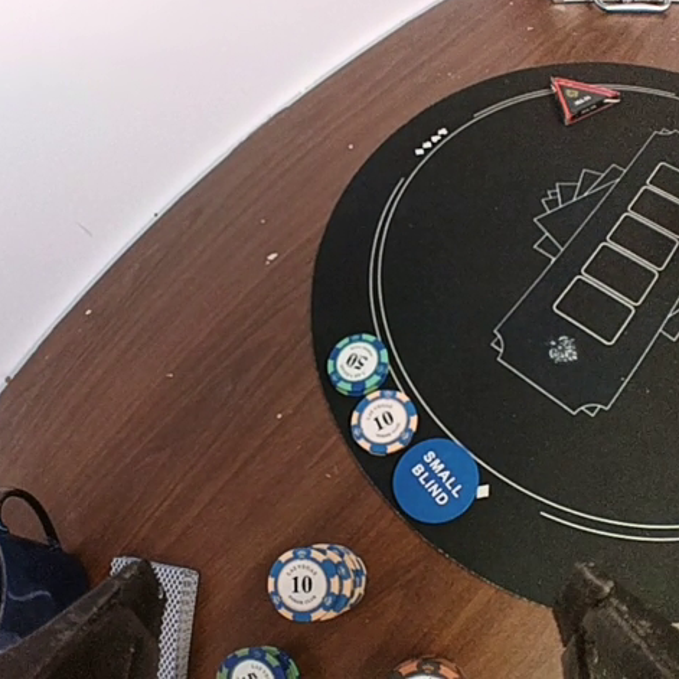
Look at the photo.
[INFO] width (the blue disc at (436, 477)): 4.8 cm.
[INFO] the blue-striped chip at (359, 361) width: 4.0 cm.
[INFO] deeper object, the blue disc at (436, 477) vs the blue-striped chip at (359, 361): The blue-striped chip.
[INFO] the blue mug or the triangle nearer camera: The blue mug.
